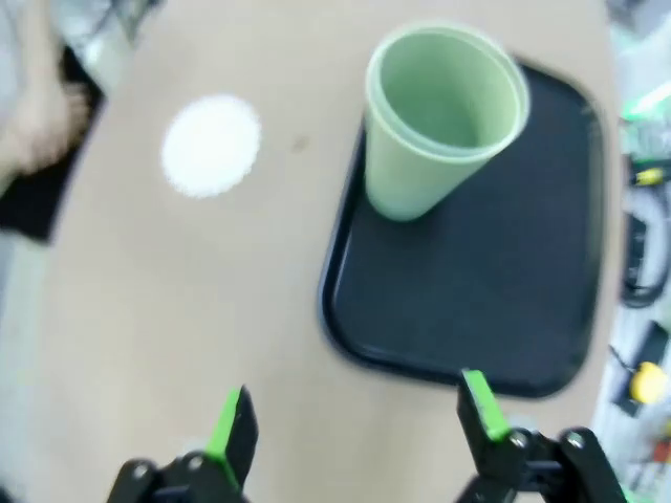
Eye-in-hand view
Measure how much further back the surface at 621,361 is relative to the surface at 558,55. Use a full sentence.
Compared with the surface at 558,55, the surface at 621,361 is farther from the lens by 78 millimetres.
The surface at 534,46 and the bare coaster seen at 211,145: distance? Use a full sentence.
A straight line from the surface at 534,46 to the bare coaster seen at 211,145 would be 387 millimetres long.
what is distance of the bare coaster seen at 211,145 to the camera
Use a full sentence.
The bare coaster seen at 211,145 lies at roughly 345 millimetres from the camera.
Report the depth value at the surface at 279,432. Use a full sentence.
Along the camera's viewing axis, the surface at 279,432 is 305 millimetres out.
